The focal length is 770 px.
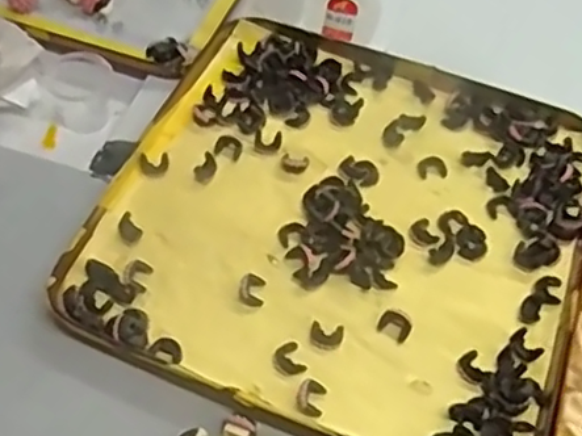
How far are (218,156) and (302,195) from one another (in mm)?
53

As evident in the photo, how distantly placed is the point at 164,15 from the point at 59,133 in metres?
0.11

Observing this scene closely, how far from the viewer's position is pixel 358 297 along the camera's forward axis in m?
0.40

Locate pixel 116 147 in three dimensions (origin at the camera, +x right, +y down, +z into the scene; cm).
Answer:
(-10.3, -4.1, 44.7)

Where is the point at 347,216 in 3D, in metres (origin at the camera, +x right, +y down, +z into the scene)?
(0.030, -0.001, 0.413)

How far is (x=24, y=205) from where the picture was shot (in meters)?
0.42

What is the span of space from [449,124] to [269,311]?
0.17 m

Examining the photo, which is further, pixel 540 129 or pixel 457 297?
pixel 540 129

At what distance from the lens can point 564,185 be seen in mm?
437

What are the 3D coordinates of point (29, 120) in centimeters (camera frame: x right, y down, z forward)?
(-15.8, -5.9, 45.8)

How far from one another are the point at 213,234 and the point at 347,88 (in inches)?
5.23

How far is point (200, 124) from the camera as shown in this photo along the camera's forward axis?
1.487 ft

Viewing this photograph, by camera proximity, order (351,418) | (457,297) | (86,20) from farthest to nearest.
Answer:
1. (86,20)
2. (457,297)
3. (351,418)

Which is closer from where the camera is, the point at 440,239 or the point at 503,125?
the point at 440,239

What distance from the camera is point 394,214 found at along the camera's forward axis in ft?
1.39

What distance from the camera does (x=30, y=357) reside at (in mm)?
369

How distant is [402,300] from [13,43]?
268 millimetres

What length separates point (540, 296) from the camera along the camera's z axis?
39.5 centimetres

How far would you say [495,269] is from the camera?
1.335 feet

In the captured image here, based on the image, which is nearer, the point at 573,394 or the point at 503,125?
the point at 573,394

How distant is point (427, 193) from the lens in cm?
43.8

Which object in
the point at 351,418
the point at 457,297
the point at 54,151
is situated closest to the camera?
the point at 351,418

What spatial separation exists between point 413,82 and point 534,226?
12.1 cm
